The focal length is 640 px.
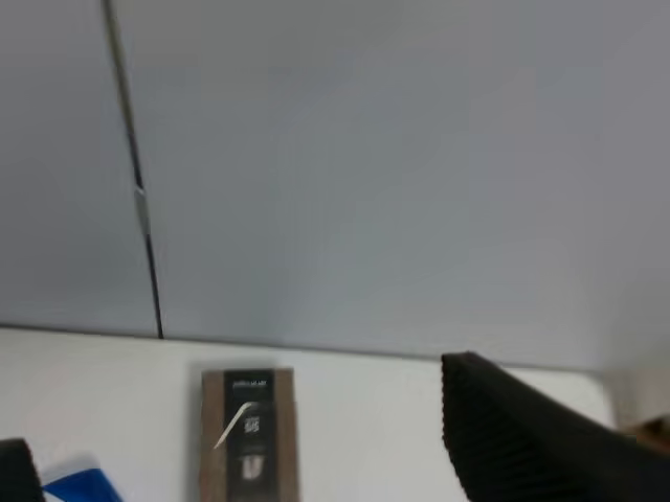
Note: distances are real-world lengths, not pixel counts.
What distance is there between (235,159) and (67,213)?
11.9 cm

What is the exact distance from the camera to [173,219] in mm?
401

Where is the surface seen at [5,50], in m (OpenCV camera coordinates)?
(-0.152, -0.093, 0.296)

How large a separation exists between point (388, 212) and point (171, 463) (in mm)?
244

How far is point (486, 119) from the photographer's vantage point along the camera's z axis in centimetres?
33.1

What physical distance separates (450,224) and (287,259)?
113 mm

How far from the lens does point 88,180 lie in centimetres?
37.1

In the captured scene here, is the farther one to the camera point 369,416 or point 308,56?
point 369,416

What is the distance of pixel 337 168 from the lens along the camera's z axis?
0.36 metres

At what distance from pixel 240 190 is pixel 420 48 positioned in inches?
5.49

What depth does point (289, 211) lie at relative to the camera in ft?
1.29

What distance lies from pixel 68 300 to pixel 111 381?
0.225 ft

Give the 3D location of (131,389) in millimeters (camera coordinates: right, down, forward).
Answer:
(-155, 104, 485)

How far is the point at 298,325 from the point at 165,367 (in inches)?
4.23

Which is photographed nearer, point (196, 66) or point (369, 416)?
point (196, 66)

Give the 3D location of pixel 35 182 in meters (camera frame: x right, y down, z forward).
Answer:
(-0.174, -0.040, 0.372)

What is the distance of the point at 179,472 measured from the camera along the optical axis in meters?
0.46

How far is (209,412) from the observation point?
45.3 cm

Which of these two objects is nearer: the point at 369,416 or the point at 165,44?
the point at 165,44

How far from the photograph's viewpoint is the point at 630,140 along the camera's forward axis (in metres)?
0.34

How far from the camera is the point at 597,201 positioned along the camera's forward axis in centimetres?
38.6
